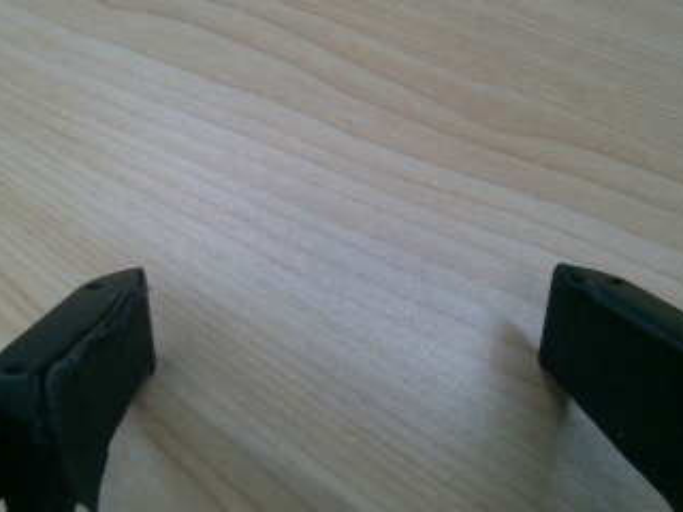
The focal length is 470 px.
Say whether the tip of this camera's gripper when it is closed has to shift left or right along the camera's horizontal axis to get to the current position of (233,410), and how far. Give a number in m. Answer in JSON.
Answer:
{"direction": "left", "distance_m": 0.024}

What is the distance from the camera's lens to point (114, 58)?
141 millimetres

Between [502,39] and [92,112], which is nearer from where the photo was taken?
[92,112]

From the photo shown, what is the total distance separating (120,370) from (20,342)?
1.6 centimetres

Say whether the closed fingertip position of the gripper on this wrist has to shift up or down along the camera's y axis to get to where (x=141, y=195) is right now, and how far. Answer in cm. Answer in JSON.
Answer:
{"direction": "up", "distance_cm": 2.3}

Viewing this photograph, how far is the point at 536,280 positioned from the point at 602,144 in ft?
0.168

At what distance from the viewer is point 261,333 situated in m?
0.107

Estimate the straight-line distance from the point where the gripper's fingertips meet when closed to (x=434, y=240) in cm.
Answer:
2.6

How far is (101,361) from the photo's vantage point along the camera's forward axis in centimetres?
6.5

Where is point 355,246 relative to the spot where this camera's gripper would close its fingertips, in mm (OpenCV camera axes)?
(3, -9, 6)

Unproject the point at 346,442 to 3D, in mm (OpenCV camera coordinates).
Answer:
(1, 40, 99)

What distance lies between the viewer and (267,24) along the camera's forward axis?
0.498 ft

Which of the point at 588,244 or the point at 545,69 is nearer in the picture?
the point at 588,244

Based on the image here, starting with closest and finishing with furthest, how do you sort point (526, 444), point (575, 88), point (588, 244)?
point (526, 444) < point (588, 244) < point (575, 88)

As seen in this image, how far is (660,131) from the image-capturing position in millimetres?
143

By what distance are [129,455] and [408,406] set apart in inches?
2.39

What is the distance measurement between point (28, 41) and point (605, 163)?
0.593 ft

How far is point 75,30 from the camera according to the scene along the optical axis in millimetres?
146

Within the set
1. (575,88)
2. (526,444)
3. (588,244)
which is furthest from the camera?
(575,88)

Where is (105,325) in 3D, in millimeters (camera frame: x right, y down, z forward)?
(-35, 10, 67)

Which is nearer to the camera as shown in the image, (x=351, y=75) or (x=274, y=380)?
(x=274, y=380)

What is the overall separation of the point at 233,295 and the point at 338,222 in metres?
0.033

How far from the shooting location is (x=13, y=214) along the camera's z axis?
11.5cm

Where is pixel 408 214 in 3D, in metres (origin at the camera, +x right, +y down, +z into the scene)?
(0.017, -0.011, 0.123)

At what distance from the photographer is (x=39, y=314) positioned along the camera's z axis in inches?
4.15

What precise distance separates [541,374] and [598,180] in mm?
59

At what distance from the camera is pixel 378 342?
109 millimetres
